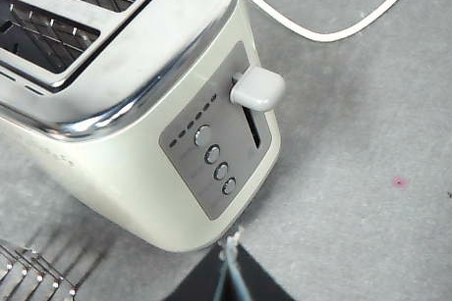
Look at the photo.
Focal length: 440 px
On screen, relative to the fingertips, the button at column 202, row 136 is higher.
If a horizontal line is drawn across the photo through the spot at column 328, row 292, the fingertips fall above it.
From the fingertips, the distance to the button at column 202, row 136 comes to 14.6 centimetres.
